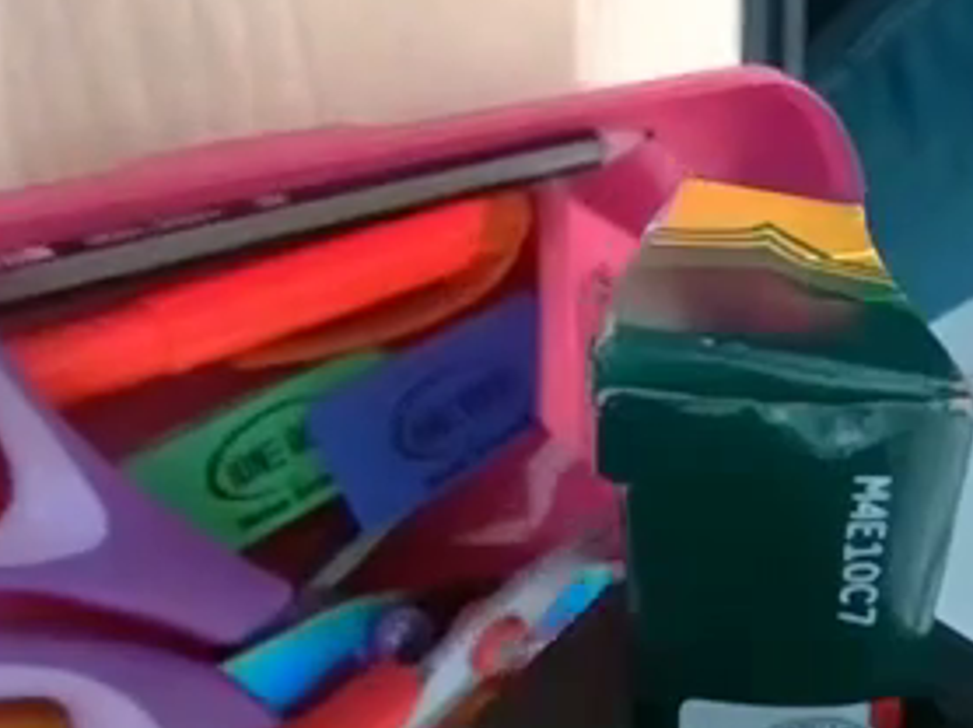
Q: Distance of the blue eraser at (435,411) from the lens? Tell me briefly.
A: Around 177 mm.
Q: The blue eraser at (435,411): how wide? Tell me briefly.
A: About 21 mm across.
